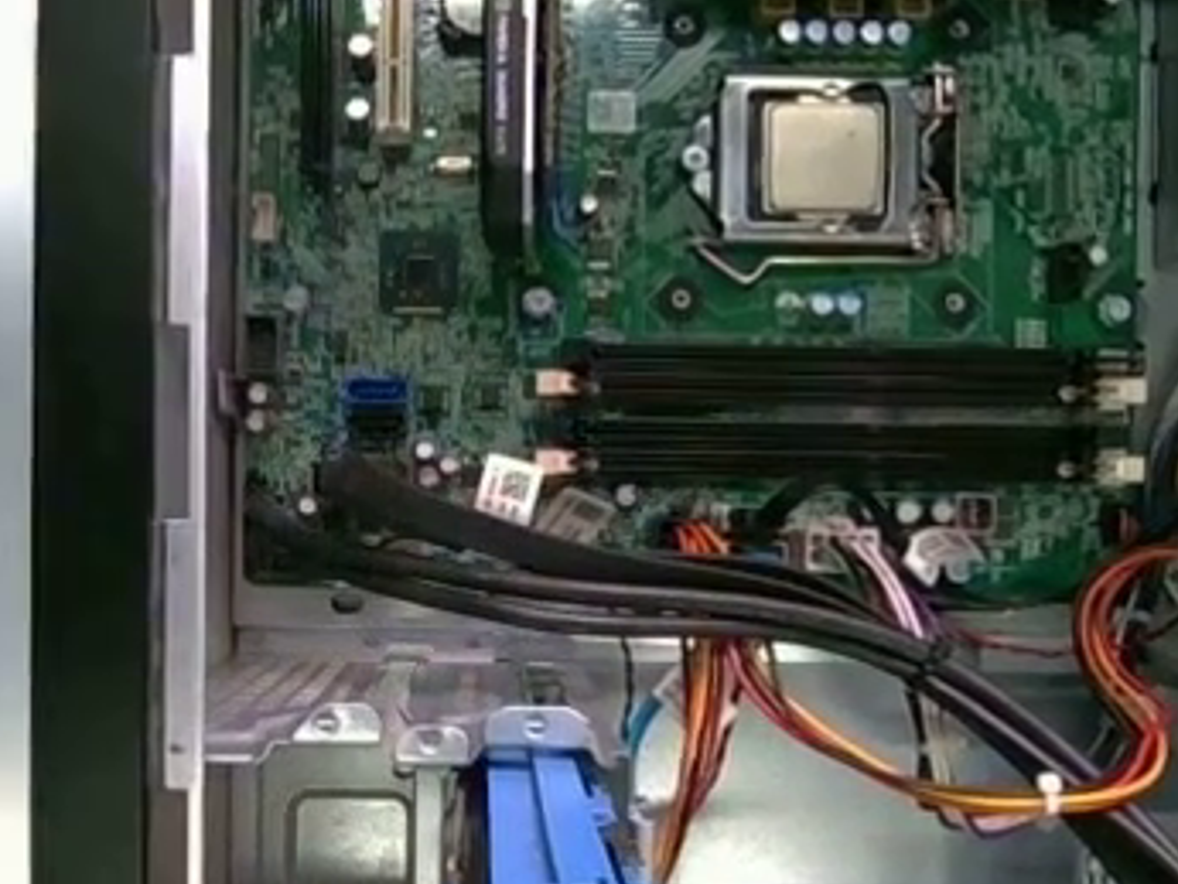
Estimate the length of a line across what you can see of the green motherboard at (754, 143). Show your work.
Real span ≈ 24.2 cm
Edges: (246, 136), (1137, 149)
Span in the image = √((1137 - 246)² + (149 - 136)²) = 891 px
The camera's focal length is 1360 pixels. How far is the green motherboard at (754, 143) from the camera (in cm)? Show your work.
Distance = focal length · real span / span in the image = 1360 · 24.2 / 891 = 36.9 cm
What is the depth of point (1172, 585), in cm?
35.6
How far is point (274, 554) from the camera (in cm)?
36.2
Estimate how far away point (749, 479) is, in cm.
36.3
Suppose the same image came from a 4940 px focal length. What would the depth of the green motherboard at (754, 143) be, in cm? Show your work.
Distance = focal length · real span / span in the image = 4940 · 24.2 / 891 = 134.2 cm
